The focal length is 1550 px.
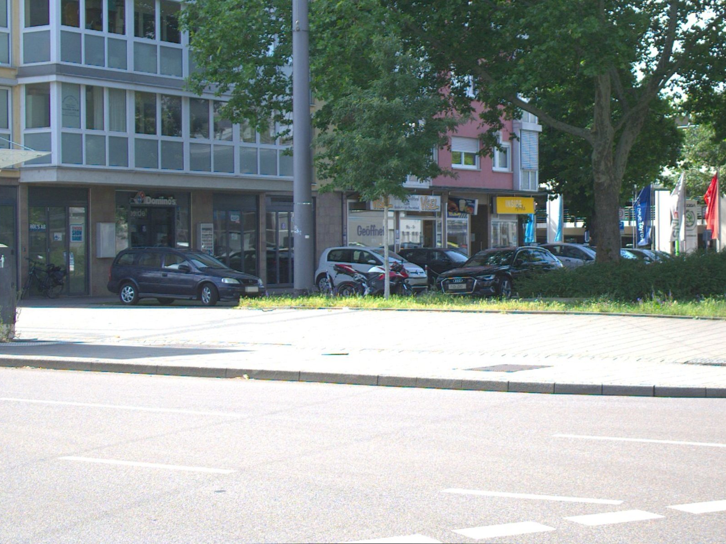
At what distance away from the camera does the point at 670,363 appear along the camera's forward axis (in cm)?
1947

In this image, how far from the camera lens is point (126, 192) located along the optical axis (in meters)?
45.7

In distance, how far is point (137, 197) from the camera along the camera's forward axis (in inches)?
1821

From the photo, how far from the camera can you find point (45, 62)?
42.5m

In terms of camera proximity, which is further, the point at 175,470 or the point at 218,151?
the point at 218,151

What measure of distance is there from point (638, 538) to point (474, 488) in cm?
176

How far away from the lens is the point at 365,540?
25.9ft

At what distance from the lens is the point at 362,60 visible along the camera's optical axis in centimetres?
3620

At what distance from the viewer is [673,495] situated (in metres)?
8.95

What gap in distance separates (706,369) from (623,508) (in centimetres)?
1034

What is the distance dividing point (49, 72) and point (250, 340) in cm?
1980

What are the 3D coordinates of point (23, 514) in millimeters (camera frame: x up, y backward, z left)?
(-1340, -8669, 1890)

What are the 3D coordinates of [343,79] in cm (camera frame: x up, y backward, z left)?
(446, -3616, 44)

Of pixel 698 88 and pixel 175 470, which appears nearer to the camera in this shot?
pixel 175 470

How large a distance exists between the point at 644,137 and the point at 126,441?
32.1 m

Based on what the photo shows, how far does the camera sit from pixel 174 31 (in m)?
45.5

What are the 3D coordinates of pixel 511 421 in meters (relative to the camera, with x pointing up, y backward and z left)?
(-1.26, -13.17, -1.26)

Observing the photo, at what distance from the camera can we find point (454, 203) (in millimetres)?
61854

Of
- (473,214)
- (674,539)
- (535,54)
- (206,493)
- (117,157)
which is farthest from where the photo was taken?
(473,214)

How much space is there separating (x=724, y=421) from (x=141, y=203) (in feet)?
115

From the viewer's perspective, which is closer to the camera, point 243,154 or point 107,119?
point 107,119

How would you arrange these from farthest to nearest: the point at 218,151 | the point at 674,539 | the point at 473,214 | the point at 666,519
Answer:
the point at 473,214 → the point at 218,151 → the point at 666,519 → the point at 674,539

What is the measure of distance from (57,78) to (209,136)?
7187 millimetres
